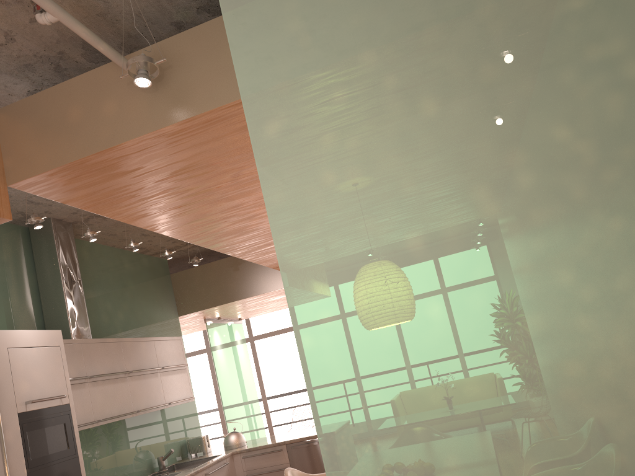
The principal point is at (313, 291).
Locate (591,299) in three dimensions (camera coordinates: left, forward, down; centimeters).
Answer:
(-49, 97, 2)

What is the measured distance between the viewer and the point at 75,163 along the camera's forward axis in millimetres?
2593

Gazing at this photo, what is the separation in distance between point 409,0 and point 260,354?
34.8 ft

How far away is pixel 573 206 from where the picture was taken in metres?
0.99

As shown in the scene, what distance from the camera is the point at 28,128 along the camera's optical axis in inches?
105

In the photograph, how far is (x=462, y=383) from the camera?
1021mm

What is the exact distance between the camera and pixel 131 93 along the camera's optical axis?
2.51 m

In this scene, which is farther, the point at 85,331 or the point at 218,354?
the point at 218,354

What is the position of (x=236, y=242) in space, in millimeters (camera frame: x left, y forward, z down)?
(664, 4724, -424)

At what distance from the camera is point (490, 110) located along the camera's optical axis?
104cm

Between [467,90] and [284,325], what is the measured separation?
10.4 meters

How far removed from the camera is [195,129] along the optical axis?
8.30ft

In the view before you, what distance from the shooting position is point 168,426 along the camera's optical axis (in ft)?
20.5

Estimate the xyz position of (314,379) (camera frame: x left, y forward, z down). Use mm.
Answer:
(-1, 1099, 177)

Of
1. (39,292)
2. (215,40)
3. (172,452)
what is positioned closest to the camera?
(215,40)

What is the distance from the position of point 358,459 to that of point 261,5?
3.20 feet

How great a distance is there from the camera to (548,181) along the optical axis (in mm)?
1003

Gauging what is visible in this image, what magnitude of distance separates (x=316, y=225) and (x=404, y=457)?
488mm

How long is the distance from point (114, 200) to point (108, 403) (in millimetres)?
2299

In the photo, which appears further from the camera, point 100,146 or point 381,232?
point 100,146

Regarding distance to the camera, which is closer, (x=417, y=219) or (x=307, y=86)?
(x=417, y=219)

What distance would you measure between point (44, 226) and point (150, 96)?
290cm

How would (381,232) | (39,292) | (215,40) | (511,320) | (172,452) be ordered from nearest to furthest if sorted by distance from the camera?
(511,320), (381,232), (215,40), (39,292), (172,452)
